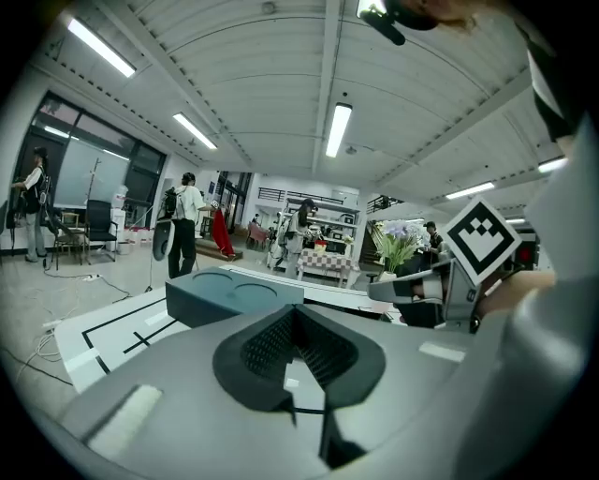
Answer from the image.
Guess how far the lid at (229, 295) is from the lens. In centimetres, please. I'd say 21.8cm.
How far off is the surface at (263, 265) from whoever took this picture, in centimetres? Approximately 360.7cm.
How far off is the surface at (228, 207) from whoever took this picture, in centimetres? It's about 463.4cm away.
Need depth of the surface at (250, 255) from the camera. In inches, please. Depth: 172.9in.
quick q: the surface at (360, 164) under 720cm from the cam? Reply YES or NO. YES.
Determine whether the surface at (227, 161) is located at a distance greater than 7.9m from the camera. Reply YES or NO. NO.
